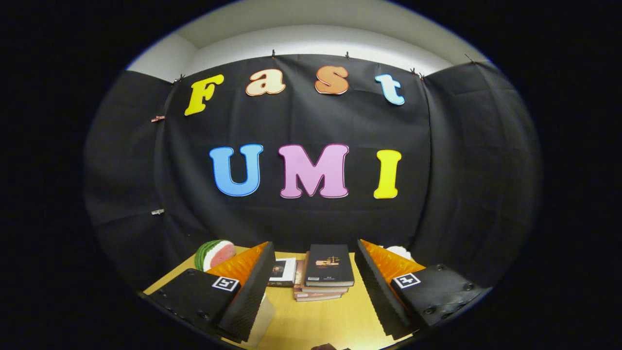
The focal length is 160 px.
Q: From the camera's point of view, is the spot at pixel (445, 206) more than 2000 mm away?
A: nope
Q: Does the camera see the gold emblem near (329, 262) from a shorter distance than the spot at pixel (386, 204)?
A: yep
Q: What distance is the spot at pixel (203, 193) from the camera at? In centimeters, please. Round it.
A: 85 cm
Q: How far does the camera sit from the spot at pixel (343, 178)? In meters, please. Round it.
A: 0.88 m
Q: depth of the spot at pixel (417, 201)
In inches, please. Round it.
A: 36 in
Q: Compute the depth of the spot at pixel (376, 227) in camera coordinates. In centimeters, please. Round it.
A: 93 cm
